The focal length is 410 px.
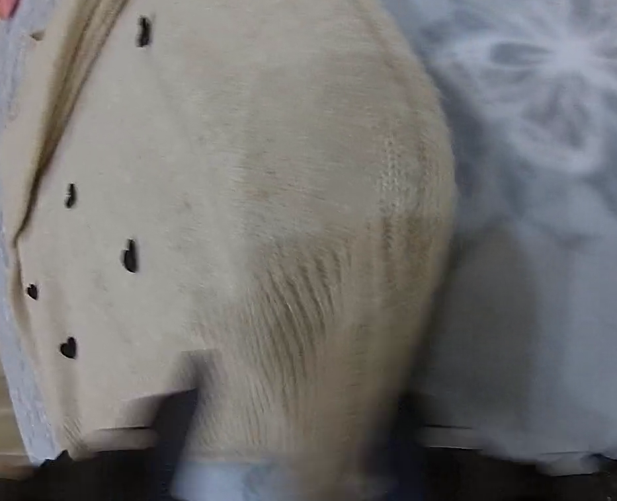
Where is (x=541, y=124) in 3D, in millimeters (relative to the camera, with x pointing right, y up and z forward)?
(62, 33, 91)

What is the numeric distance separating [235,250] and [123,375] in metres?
0.130

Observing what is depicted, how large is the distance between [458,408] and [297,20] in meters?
0.143

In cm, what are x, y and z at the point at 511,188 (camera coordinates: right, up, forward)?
(5.4, 1.7, 9.8)

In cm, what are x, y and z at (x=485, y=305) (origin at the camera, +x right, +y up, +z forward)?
(4.8, -1.5, 10.4)

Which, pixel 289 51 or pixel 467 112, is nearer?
pixel 467 112

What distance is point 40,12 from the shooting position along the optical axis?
18.22 inches

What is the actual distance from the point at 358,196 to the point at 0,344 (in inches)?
31.11

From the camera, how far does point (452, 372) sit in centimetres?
11.0

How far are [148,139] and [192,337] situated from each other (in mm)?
109

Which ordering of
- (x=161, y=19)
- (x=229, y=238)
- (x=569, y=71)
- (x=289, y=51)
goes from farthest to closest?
(x=161, y=19)
(x=229, y=238)
(x=289, y=51)
(x=569, y=71)

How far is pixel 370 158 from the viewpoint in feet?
0.382

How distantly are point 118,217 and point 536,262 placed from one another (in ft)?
0.716

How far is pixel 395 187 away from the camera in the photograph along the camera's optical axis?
0.111m

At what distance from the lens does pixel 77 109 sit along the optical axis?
27.9cm

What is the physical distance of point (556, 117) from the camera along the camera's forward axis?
0.089 metres

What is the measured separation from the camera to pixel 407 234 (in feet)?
0.361

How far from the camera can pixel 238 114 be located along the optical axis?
0.155m

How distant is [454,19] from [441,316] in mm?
89

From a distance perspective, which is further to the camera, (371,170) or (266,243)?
(266,243)

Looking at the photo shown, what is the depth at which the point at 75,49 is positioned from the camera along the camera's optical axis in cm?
26.5

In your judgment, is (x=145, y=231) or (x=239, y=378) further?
(x=145, y=231)

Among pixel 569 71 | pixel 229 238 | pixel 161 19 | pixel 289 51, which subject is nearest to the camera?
pixel 569 71
